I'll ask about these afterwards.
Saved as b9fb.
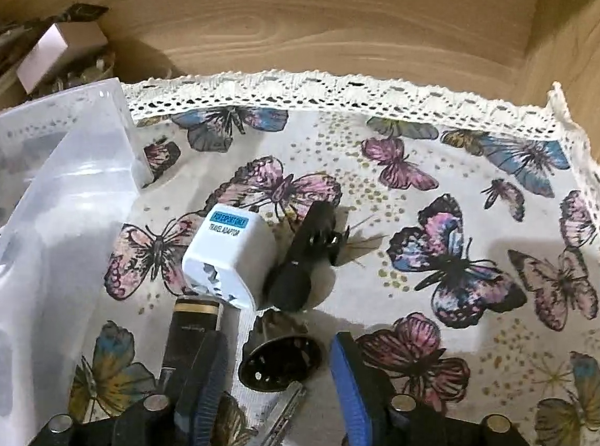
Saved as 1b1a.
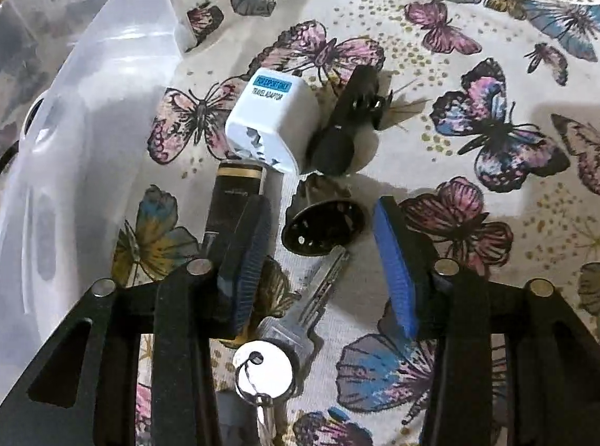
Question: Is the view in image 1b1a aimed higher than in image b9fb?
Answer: No.

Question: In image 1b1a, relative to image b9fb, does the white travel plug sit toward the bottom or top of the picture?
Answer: Top.

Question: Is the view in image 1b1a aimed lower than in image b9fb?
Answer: Yes.

